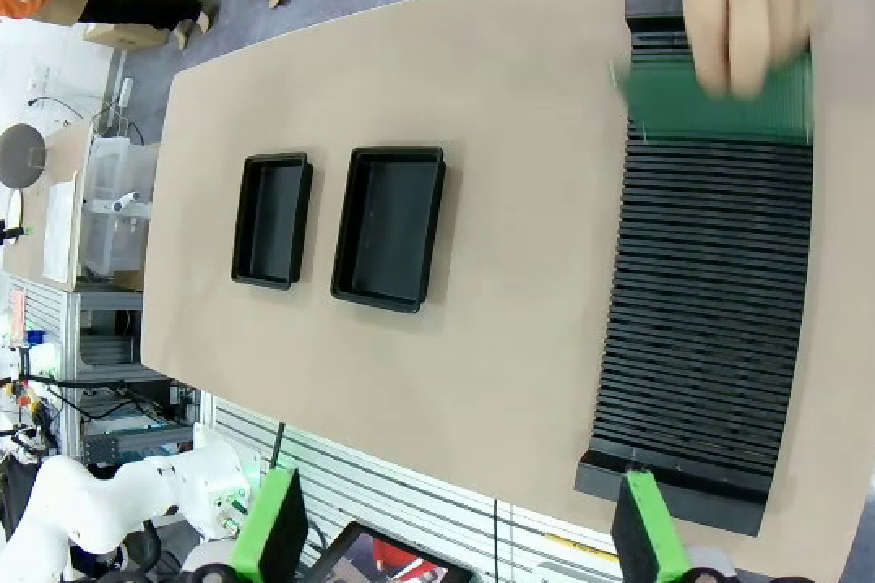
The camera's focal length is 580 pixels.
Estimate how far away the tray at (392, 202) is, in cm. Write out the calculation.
True span ≈ 18.9 cm
Opposite edges: (376, 306), (399, 149)
Span in pixels = √((399 - 376)² + (306 - 149)²) = 159 px
Depth = focal length × true span / span in pixels = 580 × 18.9 / 159 = 68.9 cm
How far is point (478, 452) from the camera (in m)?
0.636
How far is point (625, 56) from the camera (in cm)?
53.2
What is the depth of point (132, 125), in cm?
293.3
